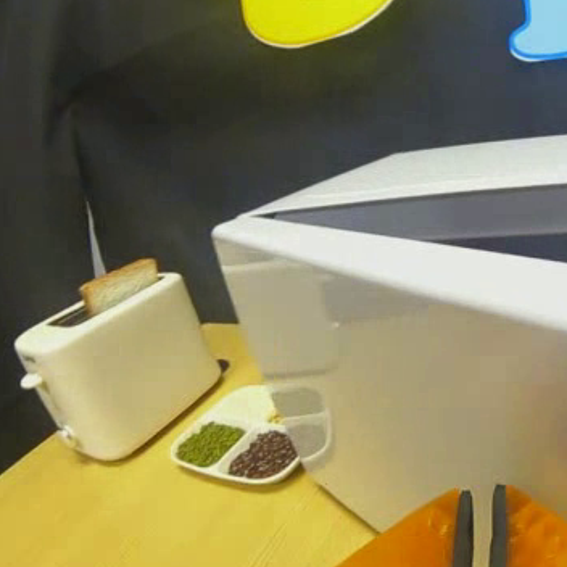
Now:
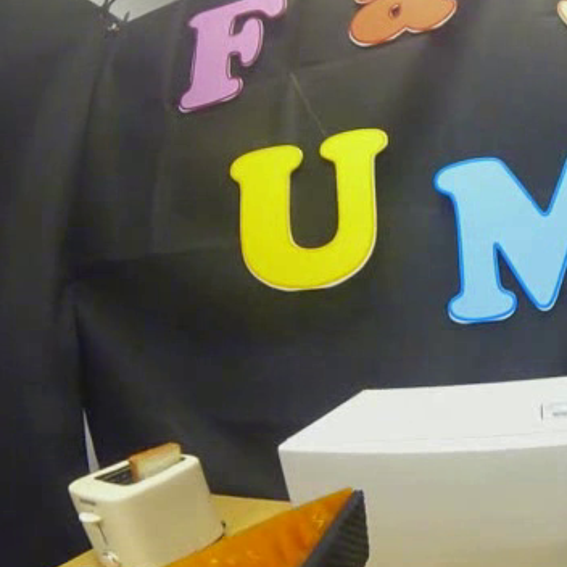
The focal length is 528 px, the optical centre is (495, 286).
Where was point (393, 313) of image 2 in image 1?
[436, 57]
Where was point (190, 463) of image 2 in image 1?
[169, 282]
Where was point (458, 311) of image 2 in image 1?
[523, 47]
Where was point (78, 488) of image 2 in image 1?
[22, 343]
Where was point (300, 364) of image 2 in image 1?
[321, 138]
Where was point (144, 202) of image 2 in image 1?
[136, 1]
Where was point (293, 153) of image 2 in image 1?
out of view
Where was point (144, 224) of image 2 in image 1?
[137, 23]
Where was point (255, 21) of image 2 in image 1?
out of view
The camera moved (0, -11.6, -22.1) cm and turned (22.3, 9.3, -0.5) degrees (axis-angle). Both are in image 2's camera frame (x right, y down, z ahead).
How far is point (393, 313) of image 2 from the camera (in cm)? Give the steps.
Same point in image 1: (436, 57)
Lens distortion: too large to triangulate
Depth by eye ≈ 86.5 cm
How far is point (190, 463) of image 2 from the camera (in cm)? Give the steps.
Same point in image 1: (169, 282)
Lens distortion: too large to triangulate
Depth by eye ≈ 63.2 cm
